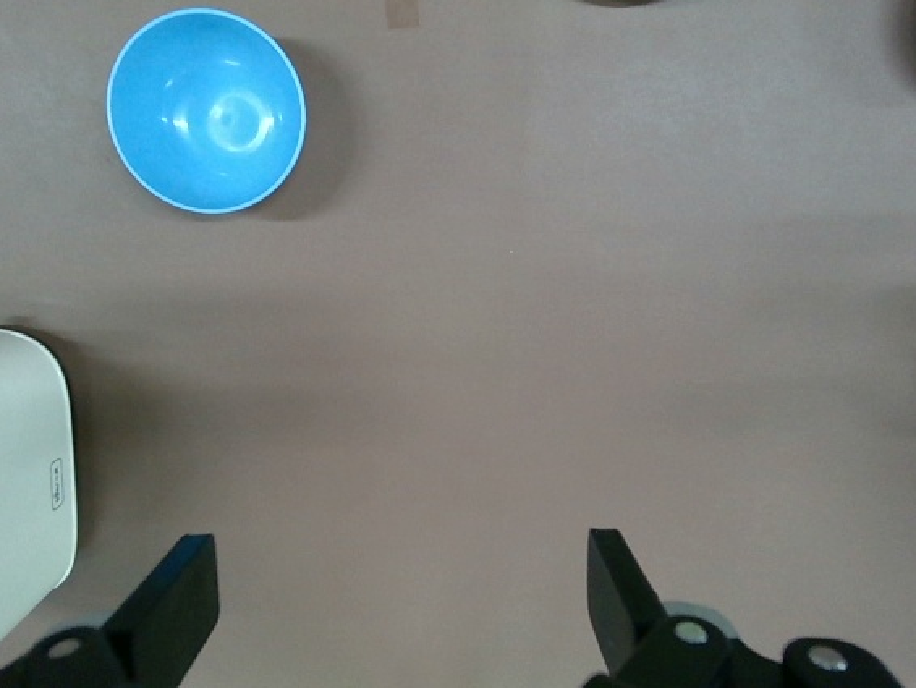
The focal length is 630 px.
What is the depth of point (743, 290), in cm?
50.7
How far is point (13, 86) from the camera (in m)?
0.471
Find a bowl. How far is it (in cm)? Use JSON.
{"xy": [204, 93], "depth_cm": 46.2}
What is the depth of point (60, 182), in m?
0.484
